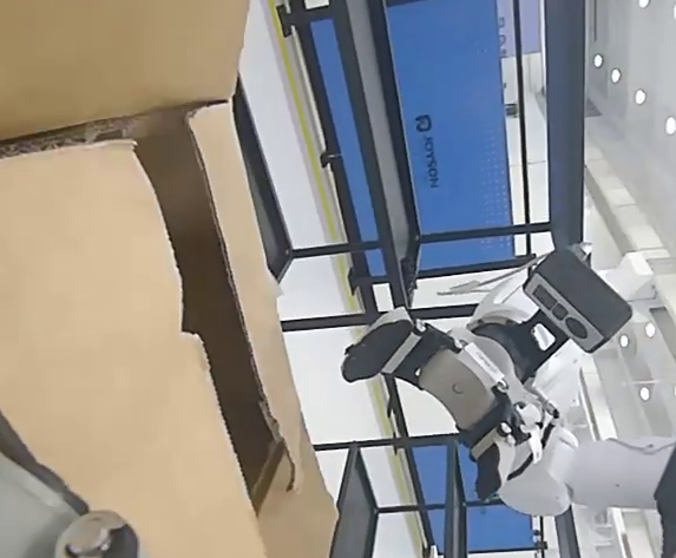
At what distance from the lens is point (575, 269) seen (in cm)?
35.2

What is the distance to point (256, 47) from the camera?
2.76 metres

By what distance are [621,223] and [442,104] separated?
5.22 metres

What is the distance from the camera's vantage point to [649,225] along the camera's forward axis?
23.115 ft

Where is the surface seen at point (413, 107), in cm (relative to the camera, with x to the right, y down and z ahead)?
(38.3, -85.0, 297.1)

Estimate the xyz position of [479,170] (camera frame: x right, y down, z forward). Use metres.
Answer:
(0.758, -0.581, 3.081)

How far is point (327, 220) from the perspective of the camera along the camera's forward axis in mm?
3406

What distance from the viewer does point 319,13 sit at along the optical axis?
2924 mm

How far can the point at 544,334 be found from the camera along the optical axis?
0.44m

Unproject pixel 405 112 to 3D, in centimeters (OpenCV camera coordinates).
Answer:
(34.4, -82.9, 298.5)

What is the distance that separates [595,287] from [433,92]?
9.050 feet

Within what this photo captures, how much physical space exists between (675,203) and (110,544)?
8062 mm

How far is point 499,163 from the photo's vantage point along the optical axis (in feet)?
10.01

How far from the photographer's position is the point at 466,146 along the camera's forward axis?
303.1 centimetres

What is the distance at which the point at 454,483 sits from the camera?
1.60 m

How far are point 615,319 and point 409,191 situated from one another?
102.9cm
